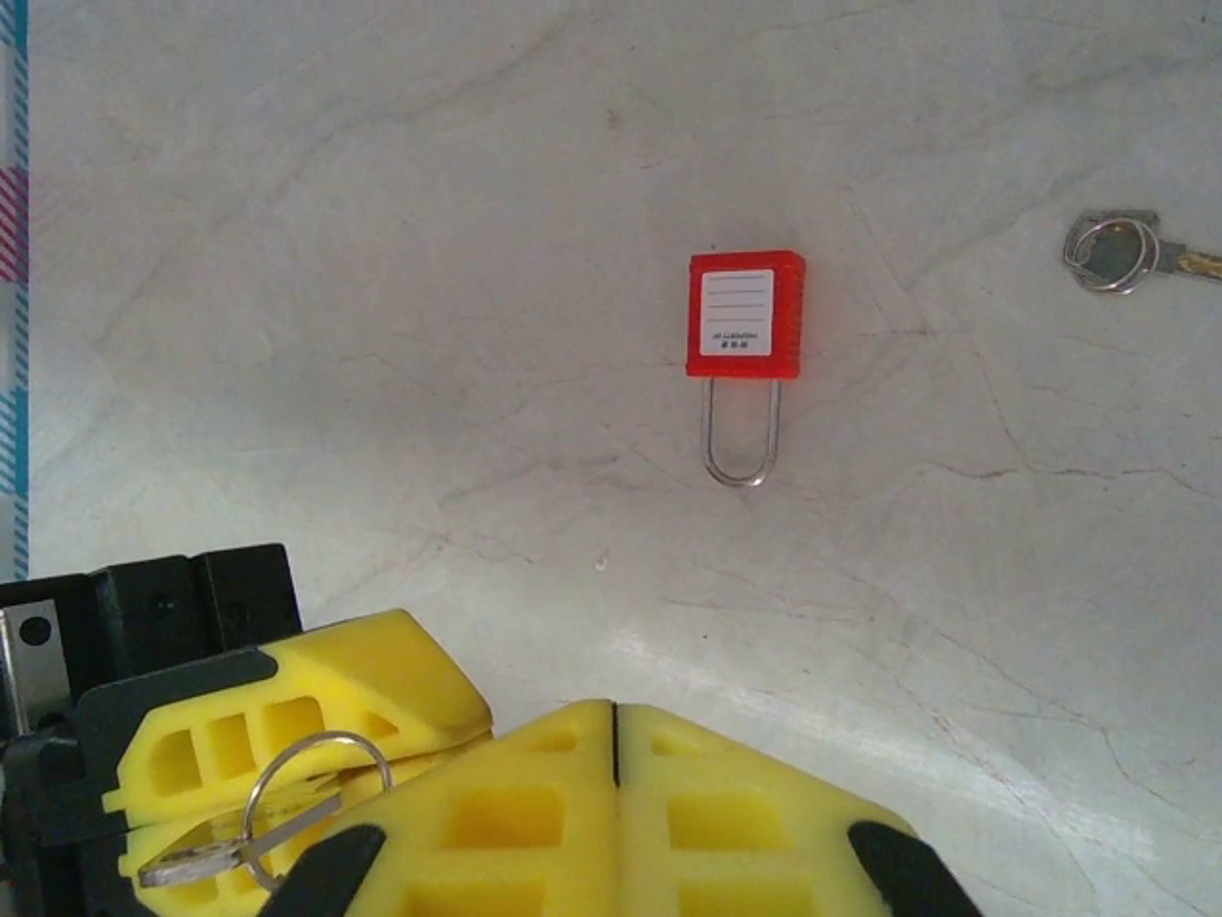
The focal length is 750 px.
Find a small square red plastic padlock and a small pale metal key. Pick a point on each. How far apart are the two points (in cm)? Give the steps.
Small square red plastic padlock: at (745, 297), depth ≈ 26.8 cm
Small pale metal key: at (1114, 247), depth ≈ 22.9 cm
Difference in the image plane ≈ 10.7 cm
Depth difference = 26.8 - 22.9 = 3.9 cm
Distance = sqrt(difference in the image plane^2 + depth difference^2) = sqrt(10.7^2 + 3.9^2) = 11.4 cm
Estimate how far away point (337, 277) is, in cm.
39.6
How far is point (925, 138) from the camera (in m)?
0.25
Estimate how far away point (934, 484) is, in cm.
26.1
